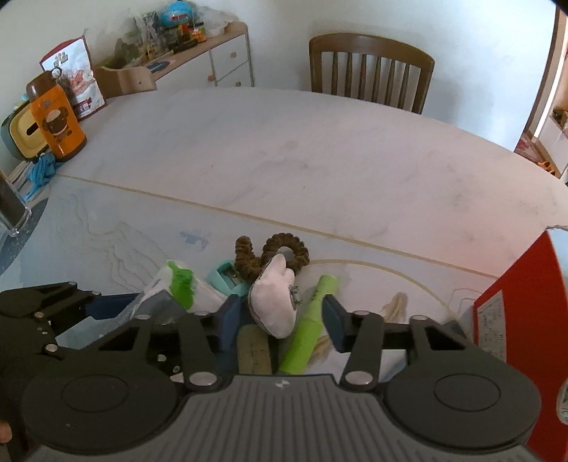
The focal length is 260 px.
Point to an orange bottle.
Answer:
(57, 117)

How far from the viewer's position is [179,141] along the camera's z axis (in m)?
0.366

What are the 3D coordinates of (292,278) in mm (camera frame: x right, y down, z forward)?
(8, 30, 191)

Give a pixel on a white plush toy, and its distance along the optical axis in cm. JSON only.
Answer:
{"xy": [273, 302], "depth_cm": 16.6}

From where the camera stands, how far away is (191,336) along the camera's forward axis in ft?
0.247

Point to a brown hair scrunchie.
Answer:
(284, 252)

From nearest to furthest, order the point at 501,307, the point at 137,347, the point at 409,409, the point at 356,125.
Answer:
the point at 409,409 → the point at 137,347 → the point at 501,307 → the point at 356,125

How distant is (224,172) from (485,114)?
3.805 ft

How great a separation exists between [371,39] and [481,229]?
82.2 cm

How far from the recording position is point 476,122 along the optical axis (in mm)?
851

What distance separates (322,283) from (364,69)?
0.950m

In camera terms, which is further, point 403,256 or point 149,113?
point 149,113

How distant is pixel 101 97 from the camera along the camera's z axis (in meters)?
0.508

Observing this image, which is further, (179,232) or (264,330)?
(179,232)

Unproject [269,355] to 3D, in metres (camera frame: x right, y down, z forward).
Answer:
(-0.008, 0.083, 0.174)

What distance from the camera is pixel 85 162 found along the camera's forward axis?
0.374 m

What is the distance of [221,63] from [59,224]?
80.4 cm

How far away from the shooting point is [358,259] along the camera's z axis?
0.750 ft

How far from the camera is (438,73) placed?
773 mm

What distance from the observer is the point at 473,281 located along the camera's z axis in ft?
0.666

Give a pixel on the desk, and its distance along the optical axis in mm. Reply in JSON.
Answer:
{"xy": [320, 160], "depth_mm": 313}

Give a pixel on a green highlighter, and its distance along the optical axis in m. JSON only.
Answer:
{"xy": [312, 320], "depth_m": 0.184}

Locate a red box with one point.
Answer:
[525, 302]
